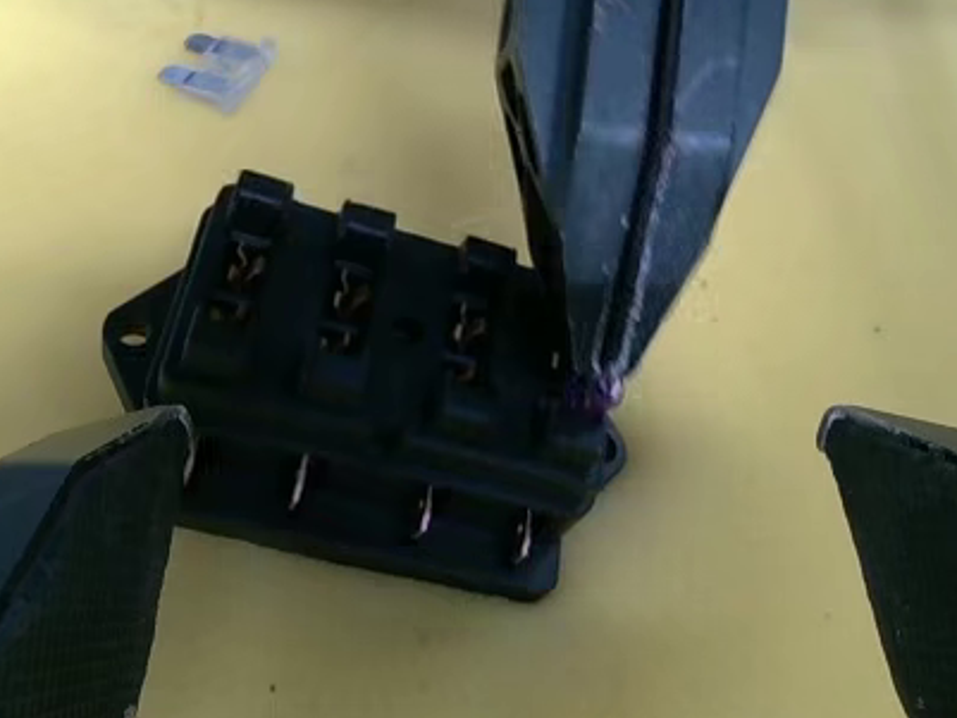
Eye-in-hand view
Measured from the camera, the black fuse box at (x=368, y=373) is 12.1 cm away.
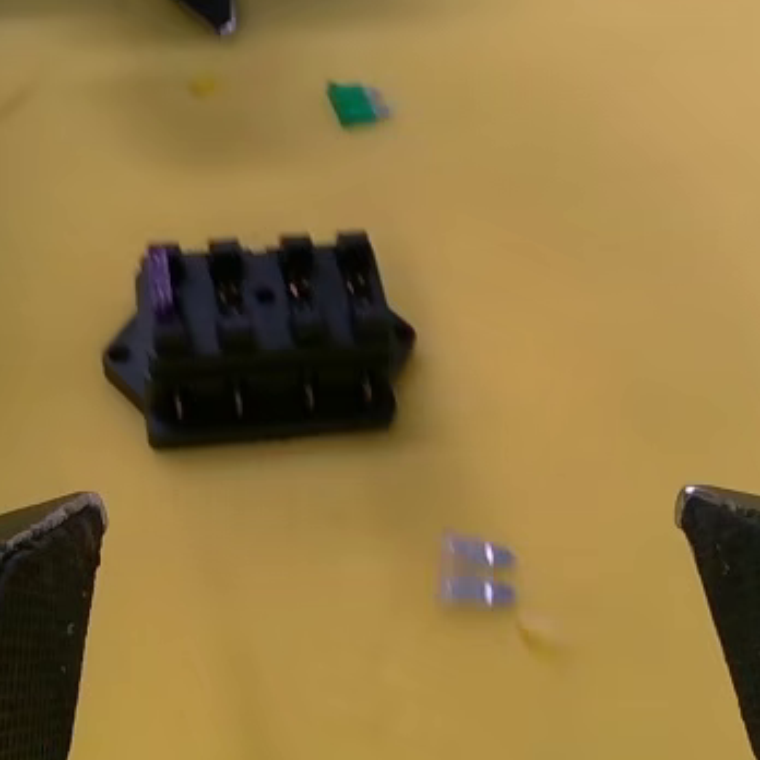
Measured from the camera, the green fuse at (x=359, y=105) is 28.2 cm away.
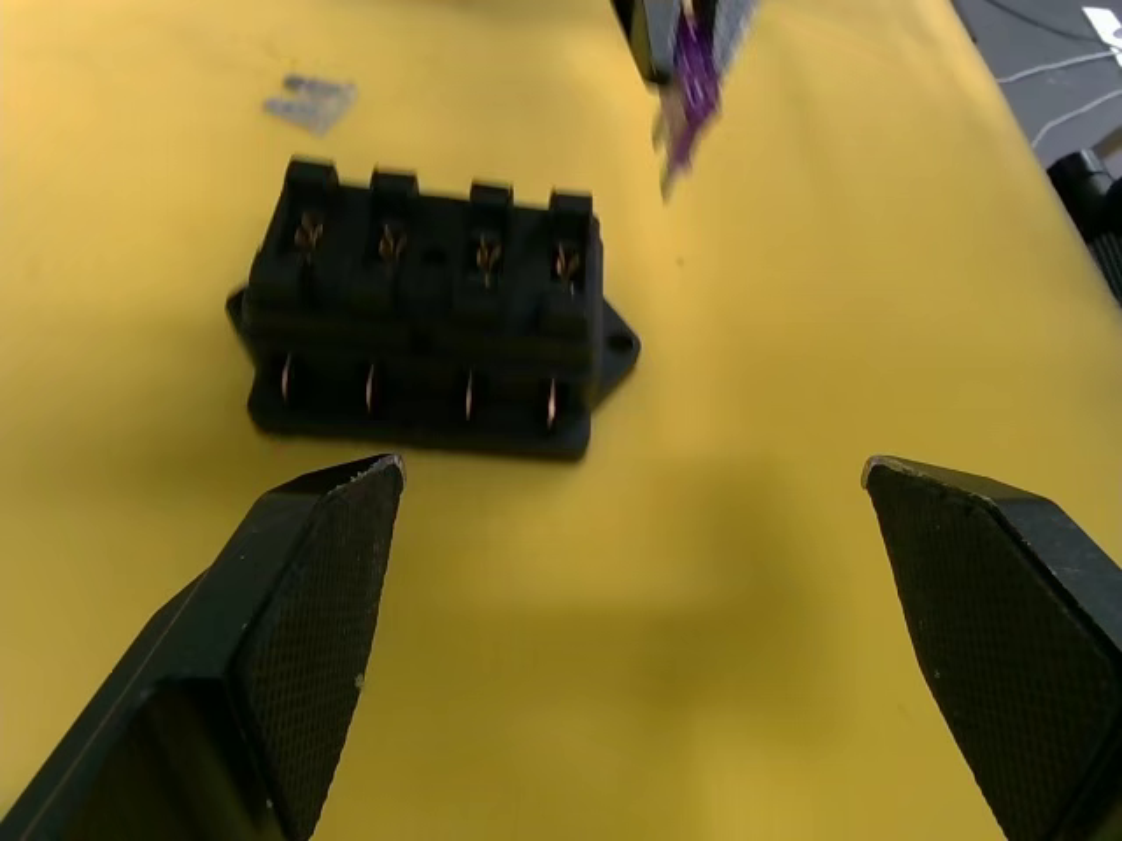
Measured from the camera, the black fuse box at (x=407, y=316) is 12.2 cm away.
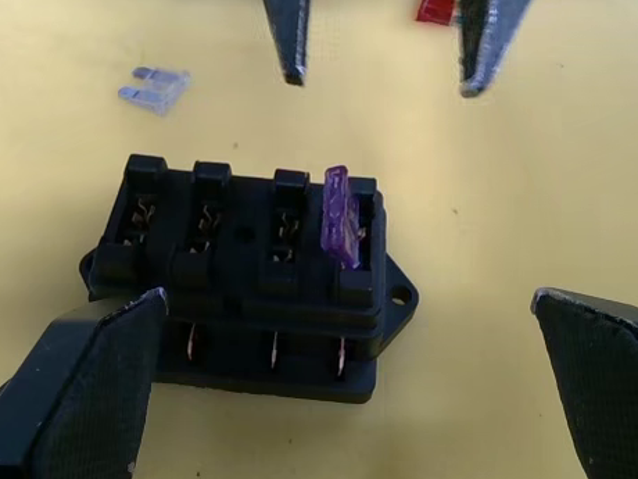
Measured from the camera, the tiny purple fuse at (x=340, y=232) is 11.3 cm away.
